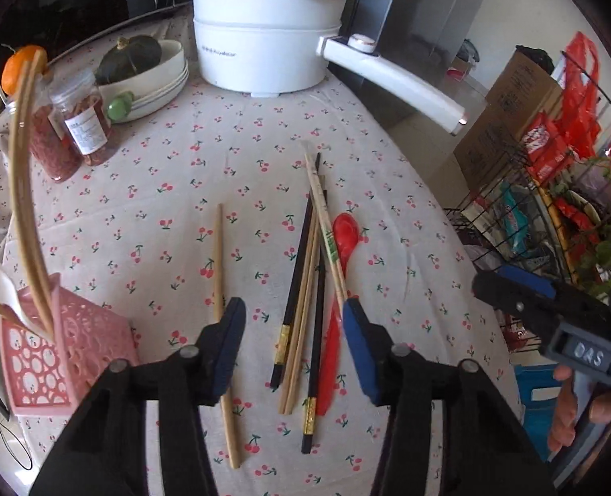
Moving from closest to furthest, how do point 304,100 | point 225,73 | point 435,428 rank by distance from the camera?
point 435,428, point 225,73, point 304,100

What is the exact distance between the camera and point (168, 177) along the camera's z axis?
0.230 meters

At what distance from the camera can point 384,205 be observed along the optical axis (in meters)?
0.265

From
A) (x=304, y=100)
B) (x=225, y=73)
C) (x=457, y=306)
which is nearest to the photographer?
(x=457, y=306)

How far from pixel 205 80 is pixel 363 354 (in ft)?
1.407

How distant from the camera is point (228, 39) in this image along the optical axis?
213 millimetres

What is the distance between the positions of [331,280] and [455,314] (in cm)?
14.2

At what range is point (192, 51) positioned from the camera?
1.186ft

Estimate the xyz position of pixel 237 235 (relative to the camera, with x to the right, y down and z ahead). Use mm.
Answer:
(-62, -11, 219)

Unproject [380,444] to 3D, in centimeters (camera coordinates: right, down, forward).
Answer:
(6.7, 17.1, 15.6)

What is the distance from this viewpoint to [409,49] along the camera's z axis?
42.7cm

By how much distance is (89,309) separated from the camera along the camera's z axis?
0.108 meters

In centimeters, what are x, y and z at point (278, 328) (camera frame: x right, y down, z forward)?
(-2.2, 6.5, 19.1)

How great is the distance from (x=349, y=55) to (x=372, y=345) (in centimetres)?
31.9

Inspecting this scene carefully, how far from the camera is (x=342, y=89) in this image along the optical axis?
0.358 metres

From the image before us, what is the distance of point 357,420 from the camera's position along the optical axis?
0.545 feet

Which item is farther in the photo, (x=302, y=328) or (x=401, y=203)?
(x=401, y=203)

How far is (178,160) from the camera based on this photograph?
0.791ft

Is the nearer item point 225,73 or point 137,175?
point 137,175

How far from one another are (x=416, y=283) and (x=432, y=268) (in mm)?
29

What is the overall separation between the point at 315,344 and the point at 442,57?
1.051 m

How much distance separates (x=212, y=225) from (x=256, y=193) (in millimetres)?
56

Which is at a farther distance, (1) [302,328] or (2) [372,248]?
(2) [372,248]
